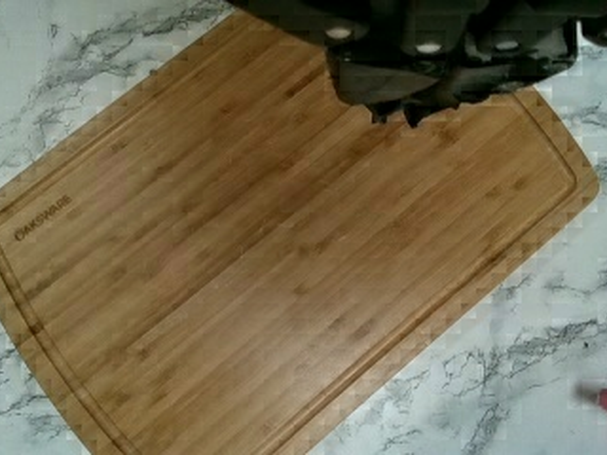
(1) What's the range from the camera to the board at column 264, row 256? (Unit: mm) Tell me briefly.
Solution: The depth is 432 mm.
(2) Distance from the spot at pixel column 279, row 402 to the spot at pixel column 327, row 230? (Unit: mm) Tell me briefly.
Solution: I get 129 mm.
(3) Estimate the real-world distance between the board at column 264, row 256 and the spot at pixel column 308, row 131. (Unit: mm) Tell me briefly.
Solution: ~103 mm
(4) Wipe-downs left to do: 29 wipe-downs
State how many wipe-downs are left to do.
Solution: 29 wipe-downs
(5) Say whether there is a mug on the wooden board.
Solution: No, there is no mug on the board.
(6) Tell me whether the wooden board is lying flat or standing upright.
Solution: The board is lying flat on the marble-patterned surface.
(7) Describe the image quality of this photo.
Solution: The photo is somewhat soft and grainy, with visible blocky compression marks.
